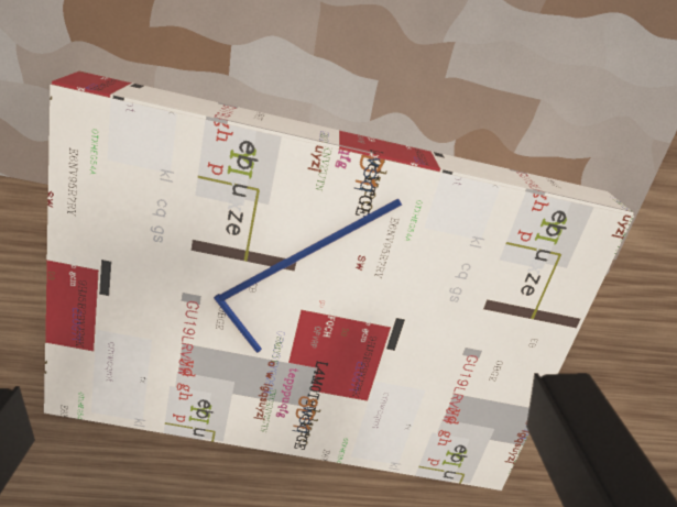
[request] Along the viewing direction, how far away is the book at (334,327) in inches?
[reply] Roughly 9.5 inches
[request] How far away from the viewer does the hex key at (291,261) sit in inches?
[reply] Roughly 8.8 inches
[request] Please determine whether pixel (508,70) is closer to the camera than pixel (523,394). Return a boolean.
[reply] True
[request] In this picture, how far from the camera is pixel (247,462) in inches?
[reply] Roughly 12.1 inches
[request] Which is further into the scene, pixel (75,482) or pixel (186,235)?
[reply] Pixel (75,482)
